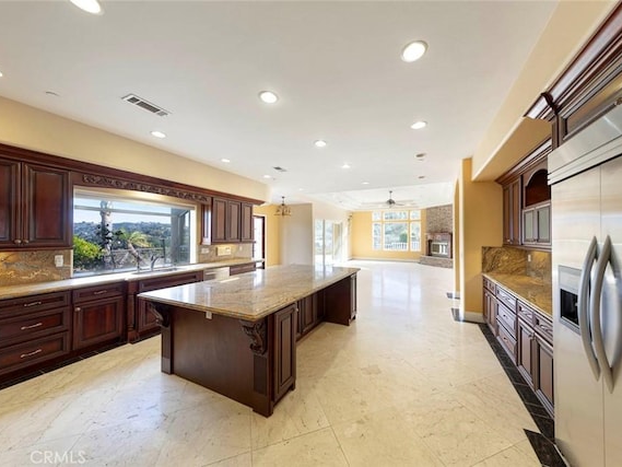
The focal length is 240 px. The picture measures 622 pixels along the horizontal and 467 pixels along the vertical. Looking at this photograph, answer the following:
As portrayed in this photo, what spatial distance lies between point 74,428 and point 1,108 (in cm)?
305

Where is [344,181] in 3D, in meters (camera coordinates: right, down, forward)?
(0.83, -1.23, 5.68)

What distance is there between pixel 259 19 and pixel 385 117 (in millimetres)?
1612

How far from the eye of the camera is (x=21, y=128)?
2.72m

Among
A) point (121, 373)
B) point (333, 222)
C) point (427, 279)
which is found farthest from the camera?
point (333, 222)

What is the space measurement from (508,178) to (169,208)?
5.83m

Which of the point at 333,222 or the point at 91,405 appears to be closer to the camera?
the point at 91,405

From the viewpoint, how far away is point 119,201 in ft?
13.5

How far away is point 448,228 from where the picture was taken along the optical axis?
11.1 m

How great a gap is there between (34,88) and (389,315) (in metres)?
5.31

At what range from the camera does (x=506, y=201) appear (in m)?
3.64

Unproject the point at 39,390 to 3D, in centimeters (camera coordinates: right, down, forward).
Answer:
(-250, 146, 244)

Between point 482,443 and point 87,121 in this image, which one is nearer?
point 482,443

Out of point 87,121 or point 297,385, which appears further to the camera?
point 87,121

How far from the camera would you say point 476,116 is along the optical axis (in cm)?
254

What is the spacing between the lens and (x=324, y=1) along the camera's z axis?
1386mm

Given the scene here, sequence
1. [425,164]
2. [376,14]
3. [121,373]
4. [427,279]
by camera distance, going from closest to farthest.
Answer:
[376,14] → [121,373] → [425,164] → [427,279]

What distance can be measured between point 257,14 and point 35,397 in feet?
11.8

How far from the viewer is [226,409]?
211 cm

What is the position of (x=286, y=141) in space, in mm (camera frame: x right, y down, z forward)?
(-318, -1294, 3460)

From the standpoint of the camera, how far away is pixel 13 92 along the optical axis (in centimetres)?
251

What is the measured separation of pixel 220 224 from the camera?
17.4ft

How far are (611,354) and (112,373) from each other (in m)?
3.95
